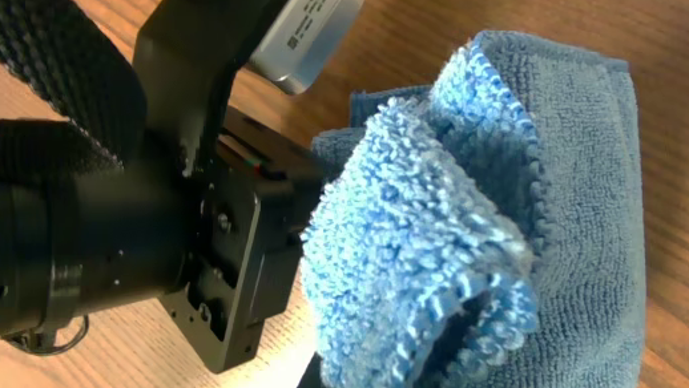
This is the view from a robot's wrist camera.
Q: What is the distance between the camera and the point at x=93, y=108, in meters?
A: The depth is 0.096 meters.
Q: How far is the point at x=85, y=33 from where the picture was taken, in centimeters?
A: About 8.9 centimeters from the camera.
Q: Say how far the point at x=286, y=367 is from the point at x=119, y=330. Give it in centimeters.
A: Somewhere around 11.8 centimeters.
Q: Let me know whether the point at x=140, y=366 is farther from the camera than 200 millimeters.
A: Yes.
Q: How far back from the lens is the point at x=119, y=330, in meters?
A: 0.282 meters or so.
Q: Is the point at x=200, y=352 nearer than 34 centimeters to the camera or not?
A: Yes.
